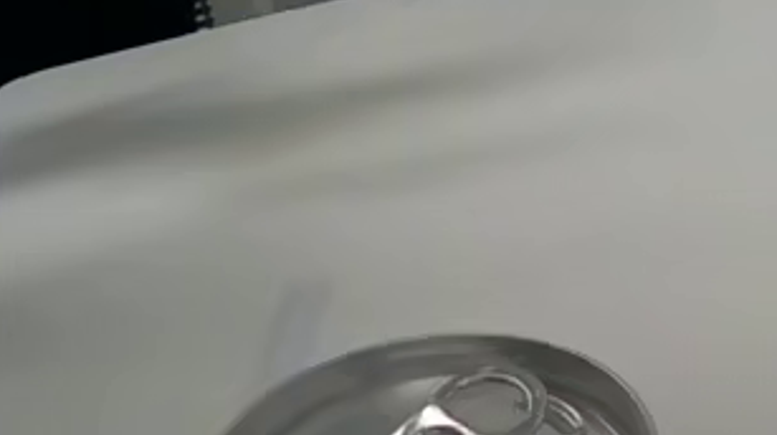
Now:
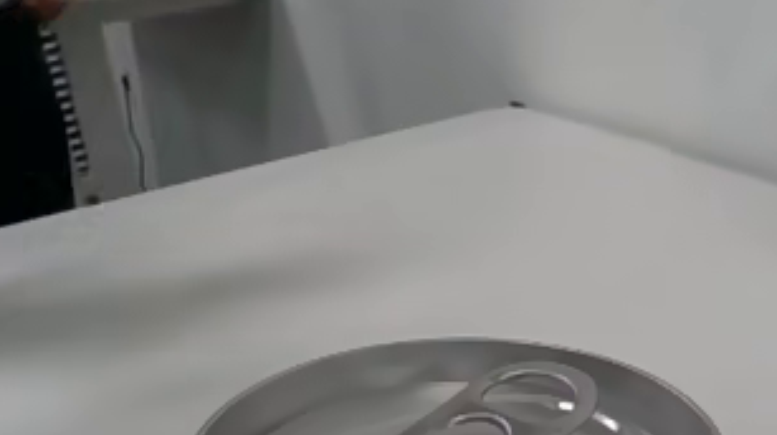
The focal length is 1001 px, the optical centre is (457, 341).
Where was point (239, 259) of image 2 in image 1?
[377, 67]
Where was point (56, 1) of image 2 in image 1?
out of view
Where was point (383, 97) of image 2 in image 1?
out of view
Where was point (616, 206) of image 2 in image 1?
out of view
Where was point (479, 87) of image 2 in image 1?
out of view
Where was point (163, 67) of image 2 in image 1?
out of view
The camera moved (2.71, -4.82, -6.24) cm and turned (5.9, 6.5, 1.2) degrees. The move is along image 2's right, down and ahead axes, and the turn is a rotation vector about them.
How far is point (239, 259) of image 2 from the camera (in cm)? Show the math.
In image 1: (377, 67)
Lens distortion: small
Corrected for the turn = (377, 67) rotated by (-5.9, -6.5, -1.2) degrees = (260, 175)
Disparity in y = 175 − 259 = -84 px
Pixels from centre = 175 − 341 = -166 px
Depth = (focal length × move down − pixels from centre × move ahead) / disparity = (1001 × (-4.82) − (-166) × (-6.24)) / (-84) = (-4824.82 − 1035.84) / (-84) = -5860.66 / (-84) = 69.8 cm
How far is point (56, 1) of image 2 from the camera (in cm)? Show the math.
In image 1: out of view, so can't triangulate
Depth by eye ≈ 122.6 cm
